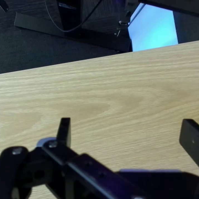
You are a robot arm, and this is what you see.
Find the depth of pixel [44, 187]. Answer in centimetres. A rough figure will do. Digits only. 38
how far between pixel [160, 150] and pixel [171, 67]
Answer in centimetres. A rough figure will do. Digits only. 16
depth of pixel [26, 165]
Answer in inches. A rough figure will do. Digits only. 4
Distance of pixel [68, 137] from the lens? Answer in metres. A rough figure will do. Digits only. 0.13
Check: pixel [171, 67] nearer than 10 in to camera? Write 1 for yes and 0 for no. 0
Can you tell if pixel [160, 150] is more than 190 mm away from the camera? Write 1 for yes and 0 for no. 1
